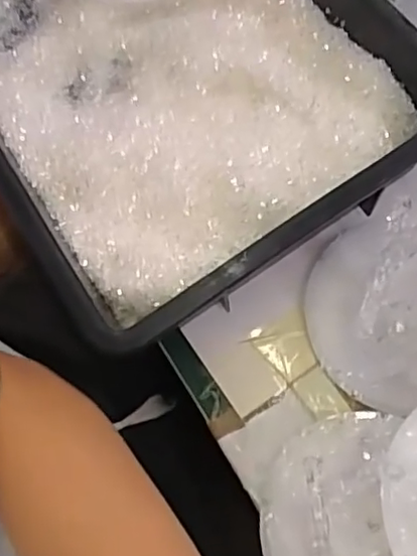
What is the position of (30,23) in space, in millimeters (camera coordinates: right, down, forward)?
(-149, -213, 506)

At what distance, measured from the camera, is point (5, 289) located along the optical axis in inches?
23.35

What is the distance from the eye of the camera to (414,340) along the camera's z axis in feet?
1.32

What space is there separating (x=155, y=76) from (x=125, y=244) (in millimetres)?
140

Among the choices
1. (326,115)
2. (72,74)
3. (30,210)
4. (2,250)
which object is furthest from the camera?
(2,250)

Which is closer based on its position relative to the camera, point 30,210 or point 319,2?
point 30,210

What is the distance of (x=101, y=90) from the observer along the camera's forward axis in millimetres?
474

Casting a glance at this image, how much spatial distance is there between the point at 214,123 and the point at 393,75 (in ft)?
0.41

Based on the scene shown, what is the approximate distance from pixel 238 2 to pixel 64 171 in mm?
190

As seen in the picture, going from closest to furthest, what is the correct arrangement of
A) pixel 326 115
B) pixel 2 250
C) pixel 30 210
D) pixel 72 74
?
pixel 30 210
pixel 326 115
pixel 72 74
pixel 2 250

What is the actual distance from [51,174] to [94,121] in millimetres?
65

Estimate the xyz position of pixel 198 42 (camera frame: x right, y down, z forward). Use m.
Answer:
(-0.007, -0.173, 0.443)

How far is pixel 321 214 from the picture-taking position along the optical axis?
1.189ft

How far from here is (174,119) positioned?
42.2 centimetres

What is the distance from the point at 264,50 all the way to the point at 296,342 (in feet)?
0.68

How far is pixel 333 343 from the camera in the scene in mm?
418

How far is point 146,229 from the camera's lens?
40.0cm

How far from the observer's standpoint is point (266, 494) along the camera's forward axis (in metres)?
0.40

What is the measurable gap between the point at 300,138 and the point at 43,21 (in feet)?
0.81

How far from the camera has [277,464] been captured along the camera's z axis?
0.40 metres

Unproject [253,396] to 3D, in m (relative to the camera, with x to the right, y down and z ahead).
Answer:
(0.030, 0.077, 0.419)

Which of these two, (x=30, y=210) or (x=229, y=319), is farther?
(x=229, y=319)
